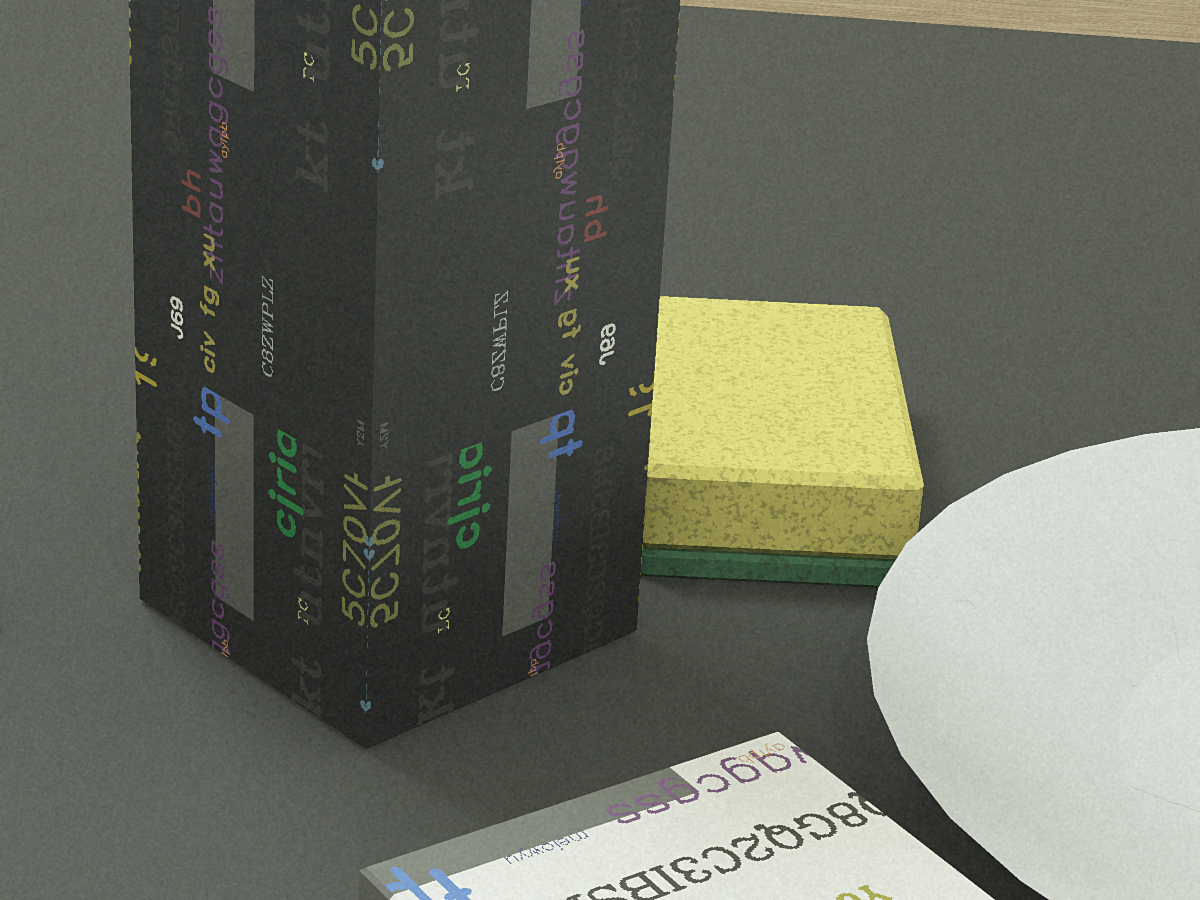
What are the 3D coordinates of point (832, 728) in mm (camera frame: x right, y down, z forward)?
(43, 51, 538)

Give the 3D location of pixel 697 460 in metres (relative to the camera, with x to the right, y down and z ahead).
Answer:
(0.019, 0.002, 0.577)

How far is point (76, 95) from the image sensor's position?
81.0 centimetres

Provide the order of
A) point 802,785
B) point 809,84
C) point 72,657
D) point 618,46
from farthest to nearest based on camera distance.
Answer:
point 809,84, point 72,657, point 618,46, point 802,785

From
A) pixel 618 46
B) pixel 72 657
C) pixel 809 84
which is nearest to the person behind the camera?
pixel 618 46

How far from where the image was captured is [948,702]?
1.689 feet

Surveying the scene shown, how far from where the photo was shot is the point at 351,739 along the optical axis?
0.524 meters

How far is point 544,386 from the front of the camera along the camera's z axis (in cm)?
52.0

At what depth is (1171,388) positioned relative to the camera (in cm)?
67.8

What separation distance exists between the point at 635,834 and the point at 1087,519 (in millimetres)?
164

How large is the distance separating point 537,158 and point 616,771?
0.110 metres

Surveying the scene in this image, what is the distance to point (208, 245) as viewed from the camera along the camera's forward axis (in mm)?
514

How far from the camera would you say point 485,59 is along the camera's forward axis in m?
0.480

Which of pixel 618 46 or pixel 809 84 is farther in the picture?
pixel 809 84

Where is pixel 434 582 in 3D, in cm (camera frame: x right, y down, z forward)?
(-2.9, 2.3, 51.8)

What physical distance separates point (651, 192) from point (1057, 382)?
0.186 metres

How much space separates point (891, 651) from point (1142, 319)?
0.218m

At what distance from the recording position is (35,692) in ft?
1.752

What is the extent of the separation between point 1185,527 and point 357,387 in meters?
0.186

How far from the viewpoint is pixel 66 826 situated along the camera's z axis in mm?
497

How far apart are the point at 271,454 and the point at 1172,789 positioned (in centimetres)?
16.9

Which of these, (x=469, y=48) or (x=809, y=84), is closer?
(x=469, y=48)
